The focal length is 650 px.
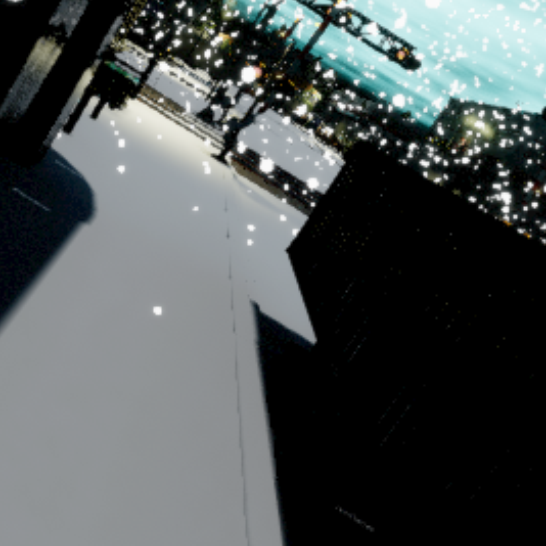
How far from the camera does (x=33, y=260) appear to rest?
25.3ft

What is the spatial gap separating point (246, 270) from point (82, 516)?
30.0 feet

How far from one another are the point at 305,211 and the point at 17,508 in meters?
22.8

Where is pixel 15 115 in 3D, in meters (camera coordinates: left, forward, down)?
(3.99, 9.44, -2.38)

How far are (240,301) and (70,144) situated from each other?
5276 millimetres

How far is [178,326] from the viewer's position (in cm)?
883

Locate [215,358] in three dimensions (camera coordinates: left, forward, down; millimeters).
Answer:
(780, 8710, 1034)

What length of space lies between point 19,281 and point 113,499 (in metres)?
2.83

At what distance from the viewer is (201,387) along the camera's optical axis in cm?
780

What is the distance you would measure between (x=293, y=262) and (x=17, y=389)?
6448 millimetres

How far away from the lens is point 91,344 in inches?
274

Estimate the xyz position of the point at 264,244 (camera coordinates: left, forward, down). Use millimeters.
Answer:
(291, 17498, -809)

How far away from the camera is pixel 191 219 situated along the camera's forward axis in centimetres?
1394

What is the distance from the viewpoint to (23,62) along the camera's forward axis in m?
7.79

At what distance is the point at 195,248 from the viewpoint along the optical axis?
12.3 metres

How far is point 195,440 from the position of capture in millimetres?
6794

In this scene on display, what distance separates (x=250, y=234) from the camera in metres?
17.5

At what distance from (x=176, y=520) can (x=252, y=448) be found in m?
1.77
